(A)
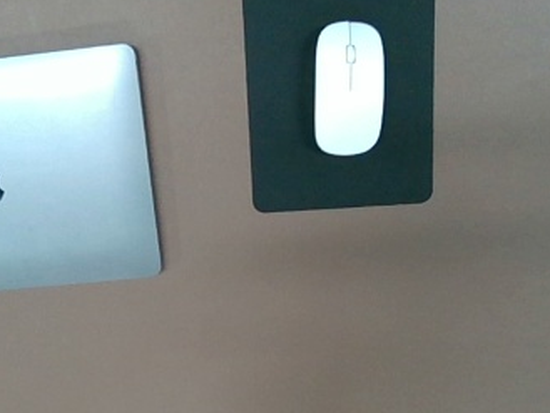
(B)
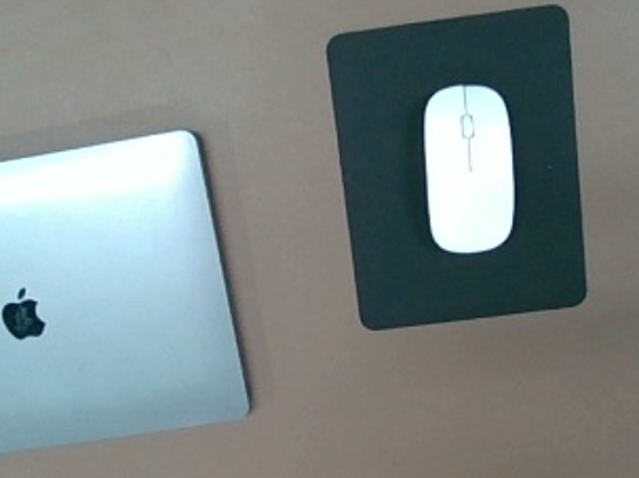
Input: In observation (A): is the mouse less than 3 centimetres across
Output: Nope
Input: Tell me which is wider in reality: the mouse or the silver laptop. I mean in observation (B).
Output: silver laptop
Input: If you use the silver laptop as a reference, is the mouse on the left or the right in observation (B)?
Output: right
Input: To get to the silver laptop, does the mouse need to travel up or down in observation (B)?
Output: down
